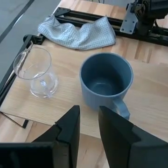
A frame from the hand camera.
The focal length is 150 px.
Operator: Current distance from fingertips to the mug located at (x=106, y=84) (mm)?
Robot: approx 225 mm
